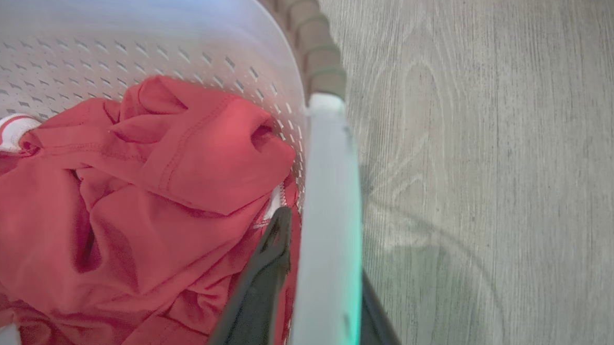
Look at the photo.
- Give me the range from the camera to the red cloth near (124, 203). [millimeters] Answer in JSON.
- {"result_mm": 149}
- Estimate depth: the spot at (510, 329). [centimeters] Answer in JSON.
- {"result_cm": 20.3}
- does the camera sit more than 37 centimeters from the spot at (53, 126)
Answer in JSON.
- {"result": false}
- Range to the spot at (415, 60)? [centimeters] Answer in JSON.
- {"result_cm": 24.4}
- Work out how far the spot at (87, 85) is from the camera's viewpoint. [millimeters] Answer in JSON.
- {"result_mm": 168}
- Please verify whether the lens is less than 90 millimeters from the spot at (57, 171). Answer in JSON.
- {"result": false}
